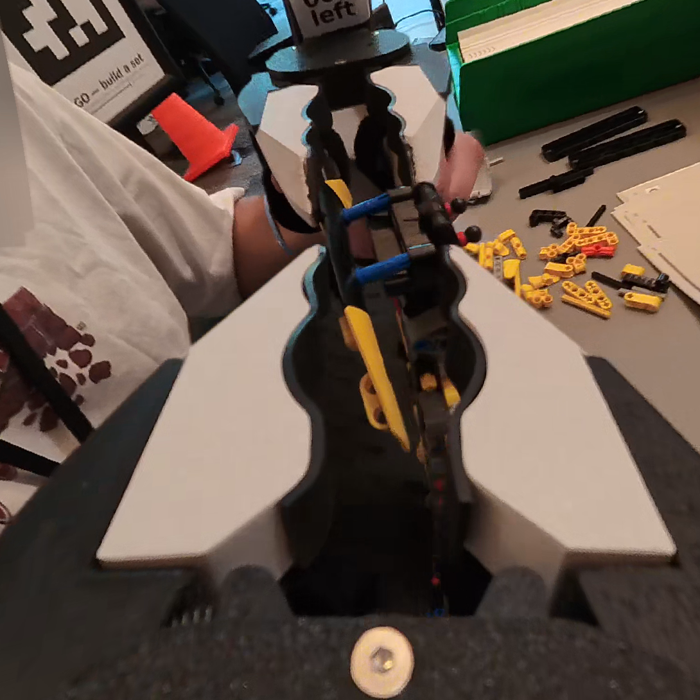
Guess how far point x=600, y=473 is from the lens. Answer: 7.1 cm, roughly.
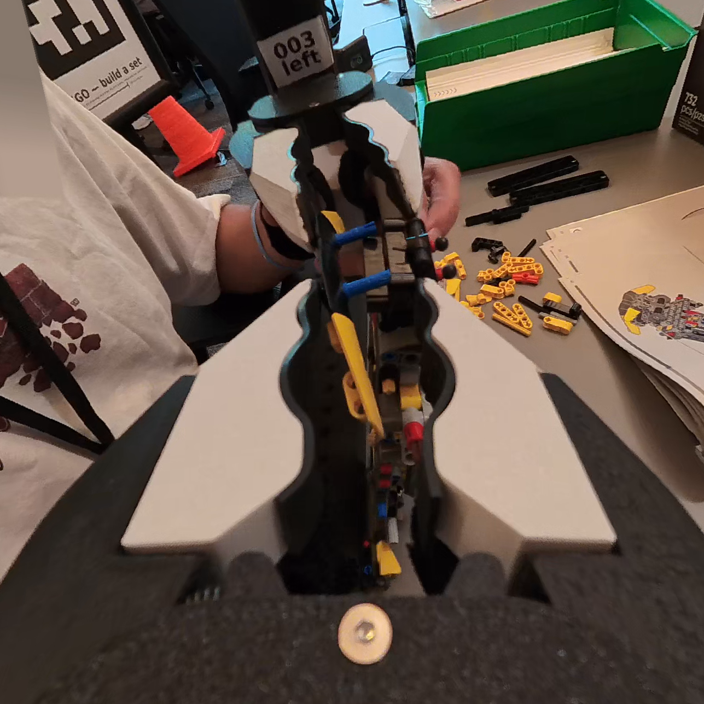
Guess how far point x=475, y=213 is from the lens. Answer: 50.3 cm, roughly.
